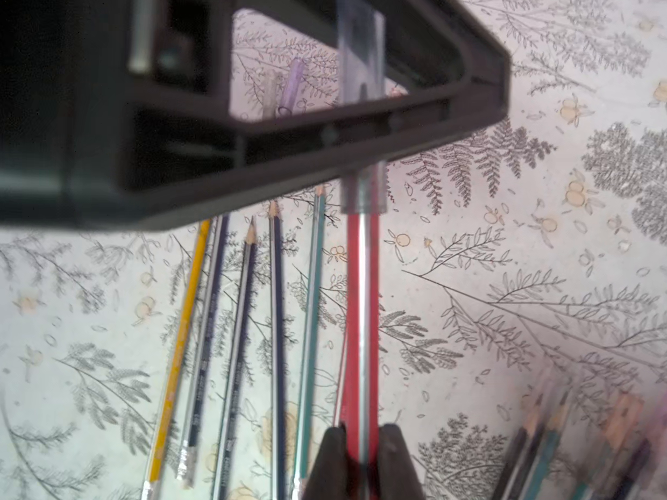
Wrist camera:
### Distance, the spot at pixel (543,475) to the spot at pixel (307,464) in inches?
4.6 inches.

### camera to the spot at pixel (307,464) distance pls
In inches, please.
7.7 inches.

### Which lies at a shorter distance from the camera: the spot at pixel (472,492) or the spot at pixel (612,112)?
The spot at pixel (472,492).

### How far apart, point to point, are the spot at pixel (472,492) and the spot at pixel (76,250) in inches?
11.4 inches.

